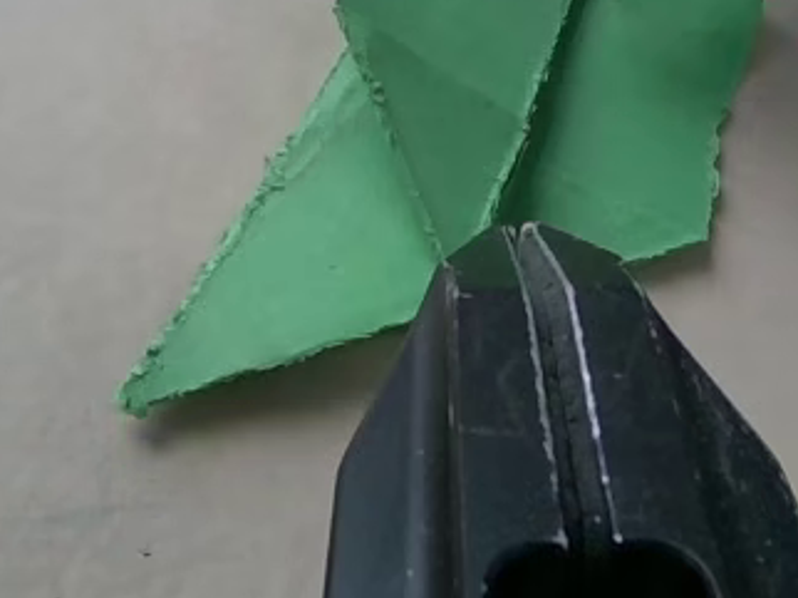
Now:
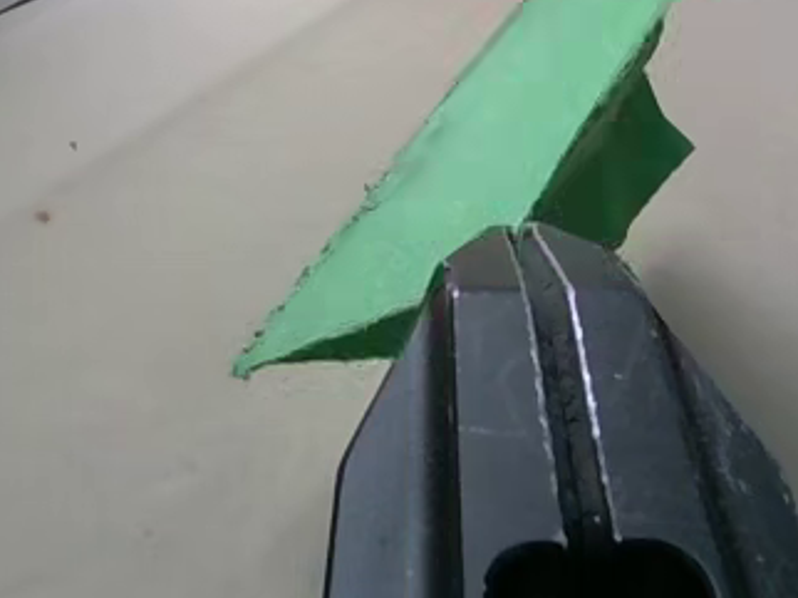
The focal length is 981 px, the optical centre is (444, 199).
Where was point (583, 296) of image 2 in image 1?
on the gripper
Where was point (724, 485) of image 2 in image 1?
on the gripper
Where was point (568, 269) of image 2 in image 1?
on the gripper
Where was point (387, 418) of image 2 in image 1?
on the gripper
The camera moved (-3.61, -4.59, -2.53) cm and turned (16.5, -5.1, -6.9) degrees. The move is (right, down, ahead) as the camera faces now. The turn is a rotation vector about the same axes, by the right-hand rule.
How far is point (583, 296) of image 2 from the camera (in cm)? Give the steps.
In image 1: it moves with the camera, so can't triangulate
Depth by eye ≈ 7.3 cm
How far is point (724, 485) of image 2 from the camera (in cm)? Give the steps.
In image 1: it moves with the camera, so can't triangulate
Depth by eye ≈ 6.3 cm
